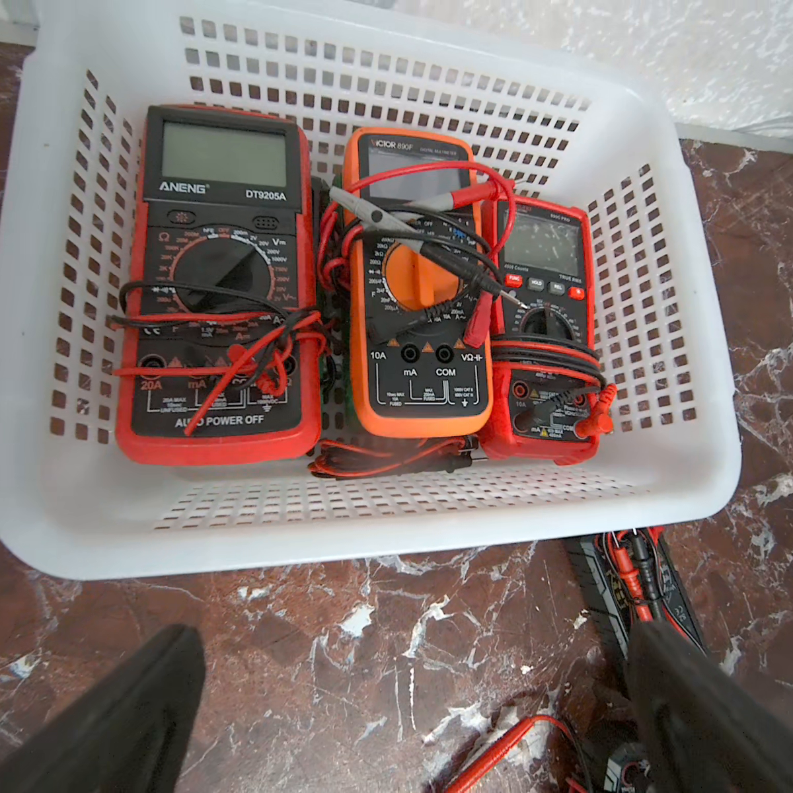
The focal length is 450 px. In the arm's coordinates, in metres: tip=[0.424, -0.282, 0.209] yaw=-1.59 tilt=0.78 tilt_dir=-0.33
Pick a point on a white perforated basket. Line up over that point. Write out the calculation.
White perforated basket: pixel (332, 541)
Spot straight below the gripper: (324, 565)
Gap right in the image ~ -0.008 m
Gap up in the image ~ 0.017 m
Image right, in the arm's axes = (cos(yaw), sin(yaw)) = (cos(-1.59), sin(-1.59)) = (-0.019, -1.000)
Image up, in the arm's axes = (-sin(yaw), cos(yaw)) = (1.000, -0.019)
Move = gap right * image right + gap up * image up = -0.008 * (-0.019, -1.000) + 0.017 * (1.000, -0.019) = (0.017, 0.008) m
Target = tip + move = (0.424, -0.282) + (0.017, 0.008) = (0.441, -0.274) m
Distance to move = sqrt(0.017**2 + 0.008**2) = 0.019 m
Lined up already (within 0.02 m)? 0.019 < 0.02, so yes
